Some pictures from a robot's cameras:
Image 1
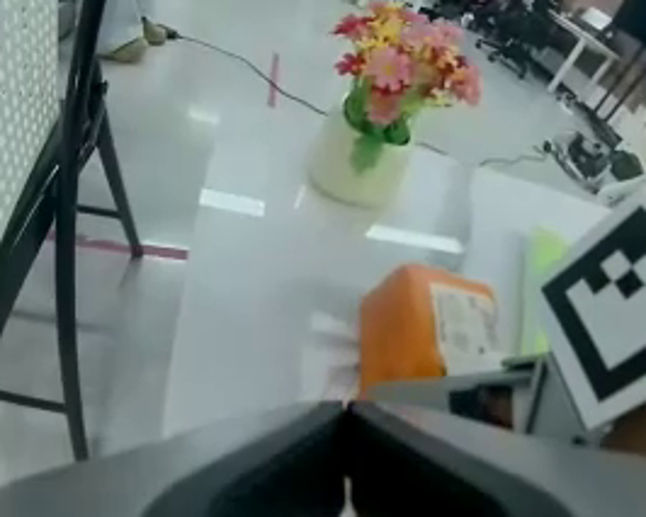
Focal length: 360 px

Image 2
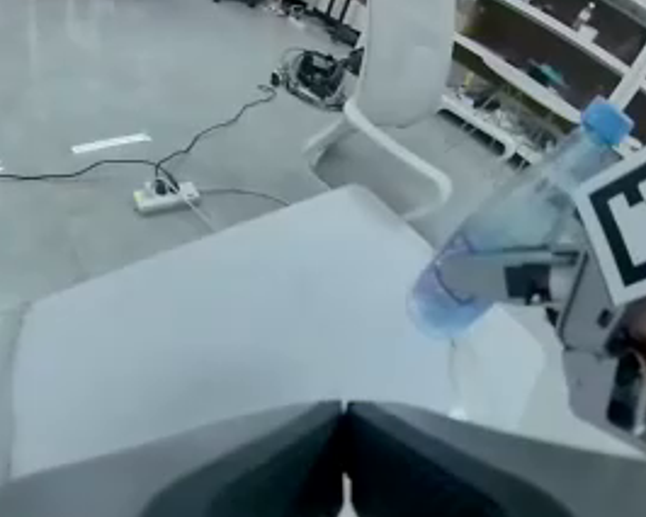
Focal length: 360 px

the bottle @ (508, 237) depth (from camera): 23.6 cm
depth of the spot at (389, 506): 8.9 cm
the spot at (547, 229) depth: 21.8 cm
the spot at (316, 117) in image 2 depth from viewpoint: 183.7 cm
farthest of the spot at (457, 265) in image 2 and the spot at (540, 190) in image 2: the spot at (457, 265) in image 2
